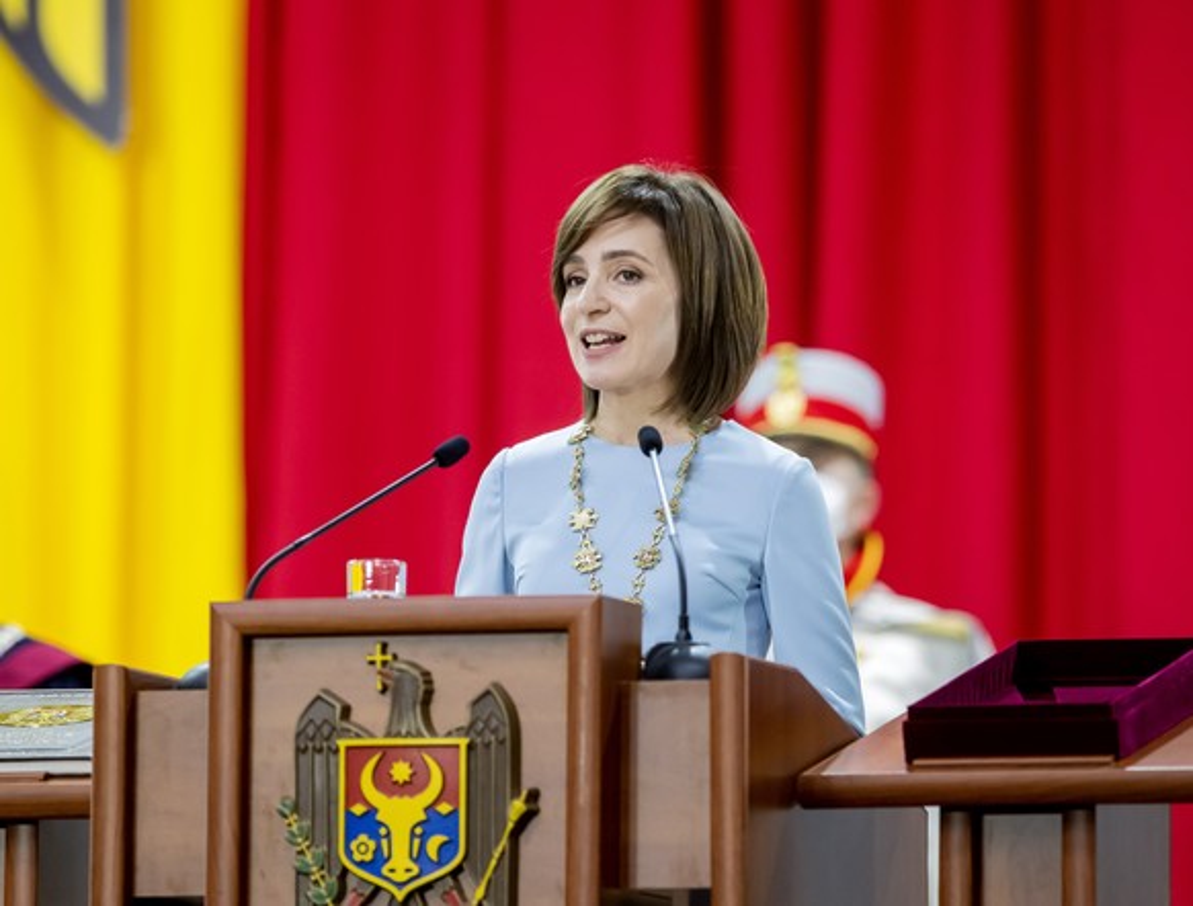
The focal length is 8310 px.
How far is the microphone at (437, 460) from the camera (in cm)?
1056.2
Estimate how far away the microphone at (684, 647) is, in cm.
1010.4
